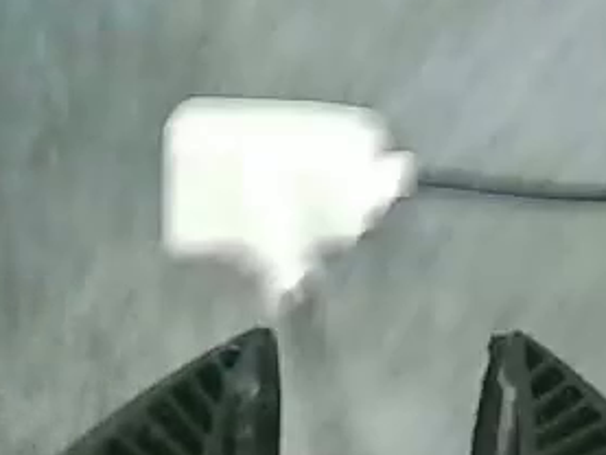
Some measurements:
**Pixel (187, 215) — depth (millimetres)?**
Along the camera's viewing axis, pixel (187, 215) is 247 mm out.

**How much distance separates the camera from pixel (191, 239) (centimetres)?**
The camera is separated from pixel (191, 239) by 25.2 cm.

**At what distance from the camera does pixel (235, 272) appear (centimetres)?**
Measured from the camera, pixel (235, 272) is 25.8 cm away.

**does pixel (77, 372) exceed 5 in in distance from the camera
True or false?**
True

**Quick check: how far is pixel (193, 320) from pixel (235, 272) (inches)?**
The 3D distance between pixel (193, 320) and pixel (235, 272) comes to 0.7 in.

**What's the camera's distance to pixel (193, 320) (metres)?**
The z-distance from the camera to pixel (193, 320) is 0.260 m.

